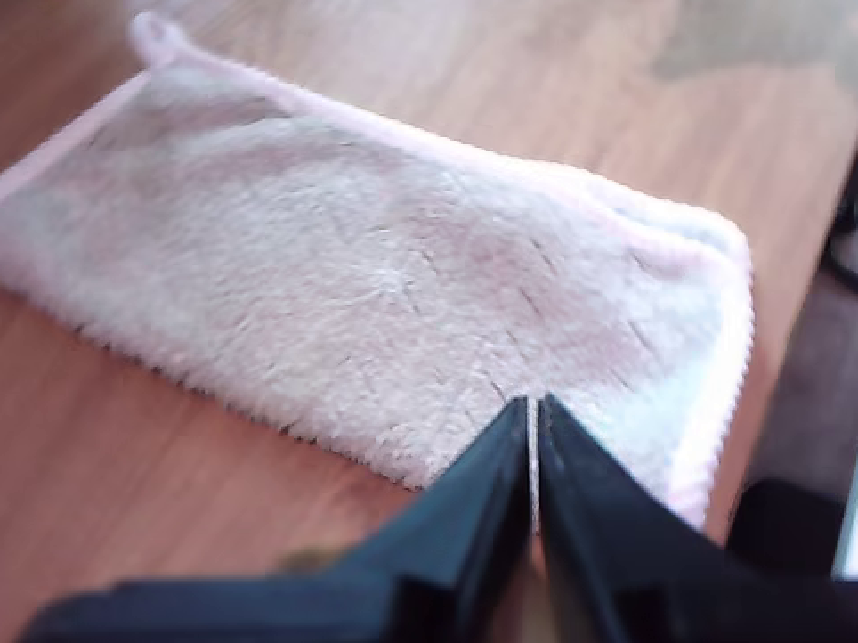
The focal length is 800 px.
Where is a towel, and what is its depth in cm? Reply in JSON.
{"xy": [360, 276], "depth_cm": 29.5}
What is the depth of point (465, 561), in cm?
8.2
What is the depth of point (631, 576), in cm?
7.8
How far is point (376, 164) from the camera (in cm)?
32.5
